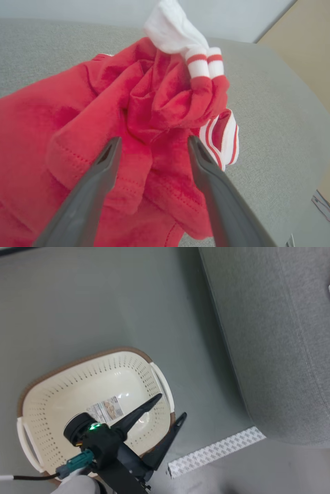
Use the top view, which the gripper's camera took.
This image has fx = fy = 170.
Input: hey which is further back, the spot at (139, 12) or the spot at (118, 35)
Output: the spot at (139, 12)
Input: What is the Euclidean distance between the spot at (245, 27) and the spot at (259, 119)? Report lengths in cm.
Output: about 51.5 cm
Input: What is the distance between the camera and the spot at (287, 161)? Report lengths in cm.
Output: about 33.4 cm
